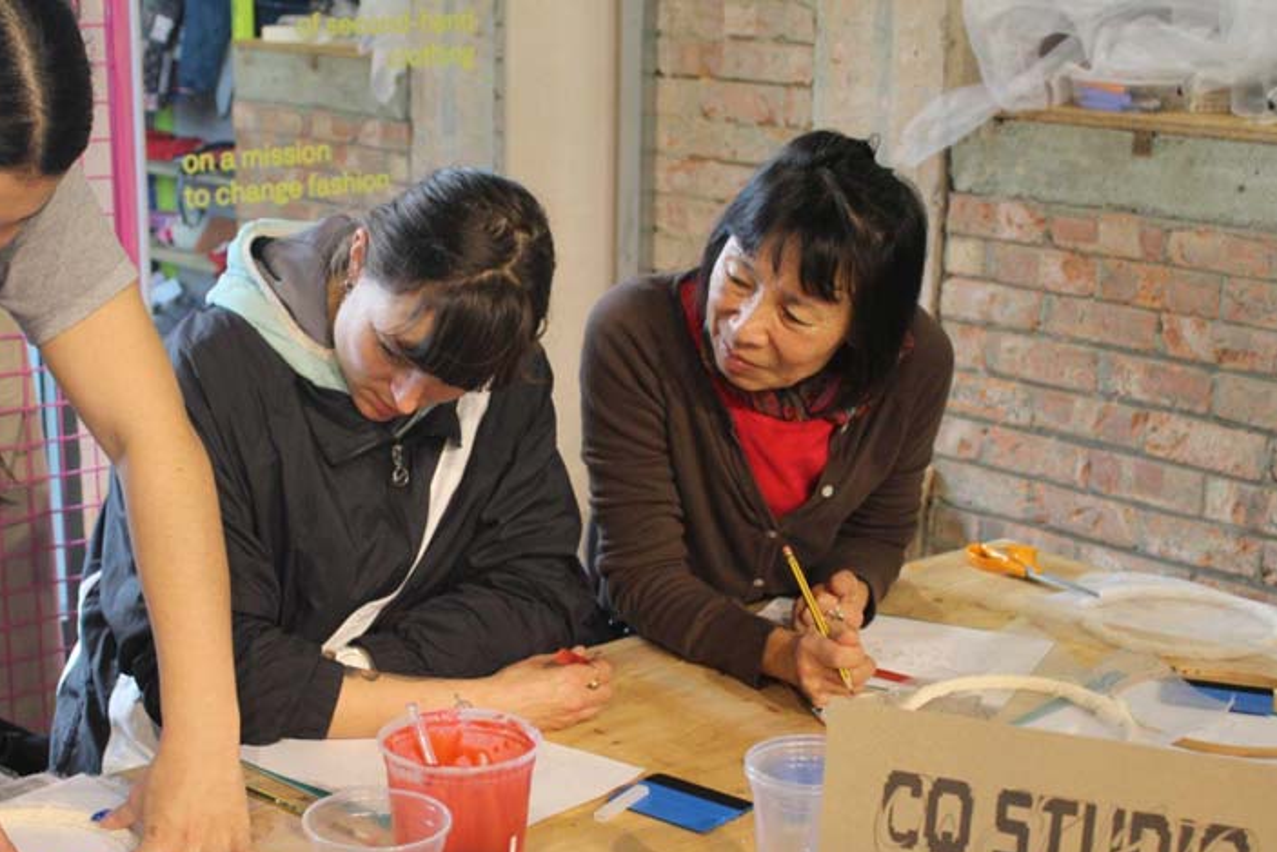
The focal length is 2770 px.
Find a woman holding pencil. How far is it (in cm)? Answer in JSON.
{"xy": [767, 420], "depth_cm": 268.0}
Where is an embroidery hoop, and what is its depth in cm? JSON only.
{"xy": [1030, 685], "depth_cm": 205.2}
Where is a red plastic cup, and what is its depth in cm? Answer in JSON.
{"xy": [475, 809], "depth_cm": 191.6}
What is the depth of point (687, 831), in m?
2.097
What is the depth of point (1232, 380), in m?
3.482
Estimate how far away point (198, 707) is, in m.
2.097
